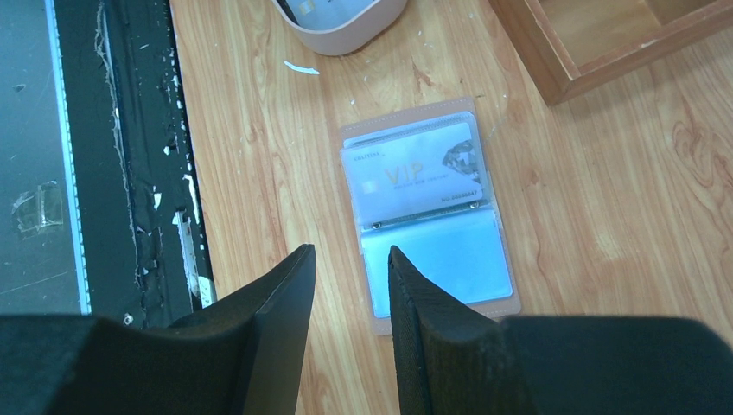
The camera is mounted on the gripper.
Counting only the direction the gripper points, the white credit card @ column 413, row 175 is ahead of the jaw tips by 10.3 cm.
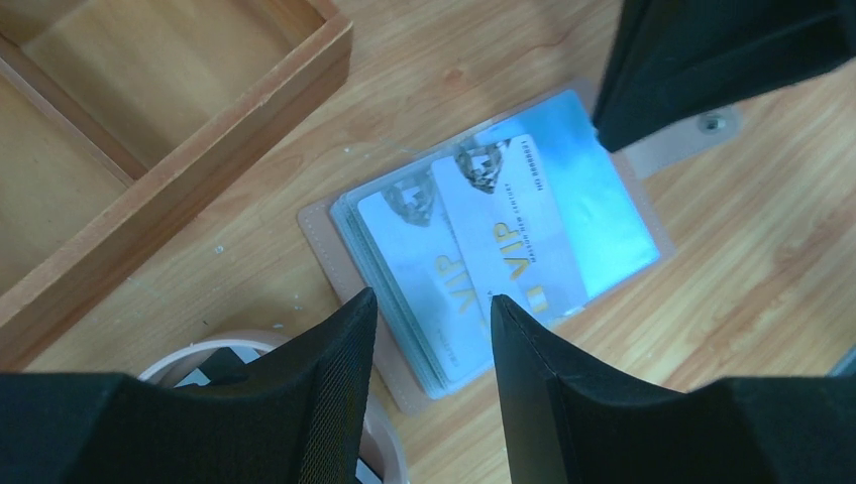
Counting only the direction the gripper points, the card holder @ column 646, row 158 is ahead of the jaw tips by 10.3 cm.
